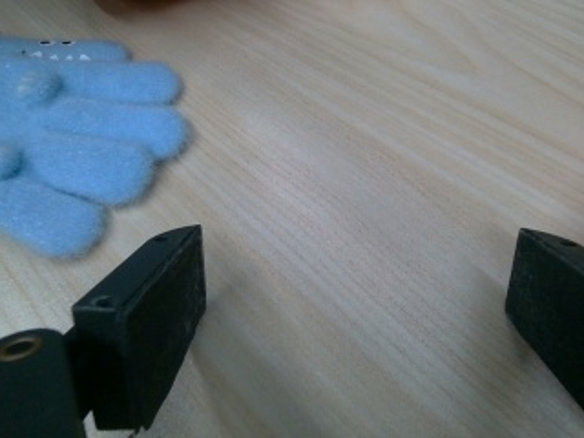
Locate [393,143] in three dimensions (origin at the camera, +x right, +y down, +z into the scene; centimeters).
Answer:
(3.3, -2.5, 12.8)

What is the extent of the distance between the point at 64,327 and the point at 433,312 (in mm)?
94

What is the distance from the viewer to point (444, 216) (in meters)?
0.114

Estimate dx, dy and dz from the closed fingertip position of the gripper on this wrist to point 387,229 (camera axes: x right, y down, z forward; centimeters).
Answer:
(1.2, -0.4, 0.2)

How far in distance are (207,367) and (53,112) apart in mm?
92

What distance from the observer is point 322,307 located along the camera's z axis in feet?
0.339

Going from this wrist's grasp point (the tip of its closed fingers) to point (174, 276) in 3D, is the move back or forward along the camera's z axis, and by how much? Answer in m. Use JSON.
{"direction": "back", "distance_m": 0.036}

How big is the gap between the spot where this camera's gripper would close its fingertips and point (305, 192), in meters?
0.021

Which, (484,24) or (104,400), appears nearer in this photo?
(104,400)

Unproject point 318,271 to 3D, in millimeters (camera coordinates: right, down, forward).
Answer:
(7, 14, 108)

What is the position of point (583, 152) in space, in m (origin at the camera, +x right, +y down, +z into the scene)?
(0.095, -0.022, 0.122)

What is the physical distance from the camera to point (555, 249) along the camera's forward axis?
70 millimetres

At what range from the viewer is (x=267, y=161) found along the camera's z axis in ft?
0.417

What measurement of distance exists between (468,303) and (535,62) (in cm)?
10.2

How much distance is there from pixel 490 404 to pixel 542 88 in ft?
0.366

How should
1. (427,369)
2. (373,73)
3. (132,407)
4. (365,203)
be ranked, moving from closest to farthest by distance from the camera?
(132,407) < (427,369) < (365,203) < (373,73)

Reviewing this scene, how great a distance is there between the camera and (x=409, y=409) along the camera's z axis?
90mm

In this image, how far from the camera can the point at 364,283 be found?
0.347 feet

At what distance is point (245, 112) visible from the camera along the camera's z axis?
0.451 feet

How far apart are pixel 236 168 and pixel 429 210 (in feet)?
0.199

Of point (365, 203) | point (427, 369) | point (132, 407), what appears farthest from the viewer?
point (365, 203)

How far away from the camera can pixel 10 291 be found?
0.111 metres

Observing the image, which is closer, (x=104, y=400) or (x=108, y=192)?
(x=104, y=400)

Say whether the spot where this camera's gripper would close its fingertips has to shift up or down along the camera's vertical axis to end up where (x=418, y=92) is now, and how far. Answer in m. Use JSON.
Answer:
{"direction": "up", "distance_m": 0.052}

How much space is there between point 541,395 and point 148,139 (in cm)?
12.9

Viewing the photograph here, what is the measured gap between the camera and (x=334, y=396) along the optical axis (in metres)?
0.093

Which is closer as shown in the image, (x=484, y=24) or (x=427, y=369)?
(x=427, y=369)
